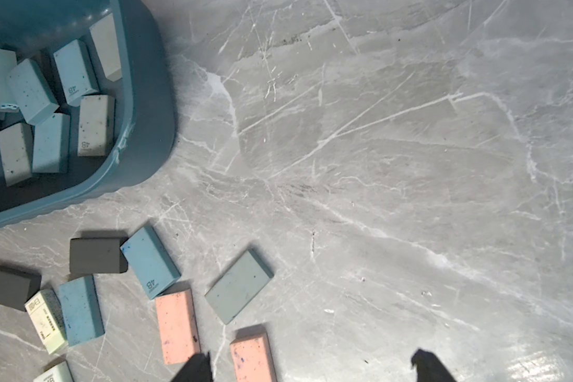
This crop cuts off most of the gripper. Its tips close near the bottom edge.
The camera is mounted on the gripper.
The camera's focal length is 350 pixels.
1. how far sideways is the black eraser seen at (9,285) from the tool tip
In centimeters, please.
Close to 24.5 cm to the left.
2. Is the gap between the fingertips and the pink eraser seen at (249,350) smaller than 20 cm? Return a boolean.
true
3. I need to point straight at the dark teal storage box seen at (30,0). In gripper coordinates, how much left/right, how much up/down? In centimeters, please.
It's 21.9 cm to the left and 7.8 cm up.
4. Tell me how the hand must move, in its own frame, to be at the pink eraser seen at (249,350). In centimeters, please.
The TCP reaches the pink eraser seen at (249,350) after a tool-frame translation of 4.4 cm to the left, 11.7 cm down and 9.8 cm forward.
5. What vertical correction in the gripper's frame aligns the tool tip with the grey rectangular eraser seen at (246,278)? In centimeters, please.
Go 8.0 cm down.
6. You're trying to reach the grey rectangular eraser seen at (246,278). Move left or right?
The answer is left.
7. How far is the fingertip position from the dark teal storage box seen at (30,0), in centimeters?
32.7 cm, roughly.
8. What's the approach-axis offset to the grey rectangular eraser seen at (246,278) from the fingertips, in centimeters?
12.2 cm from the fingertips.
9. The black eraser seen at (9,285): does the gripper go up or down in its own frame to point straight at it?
In the gripper's own frame, pointing straight at the black eraser seen at (9,285) requires the gripper to move down.
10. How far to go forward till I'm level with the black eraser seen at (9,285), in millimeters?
Looks like 149 mm.
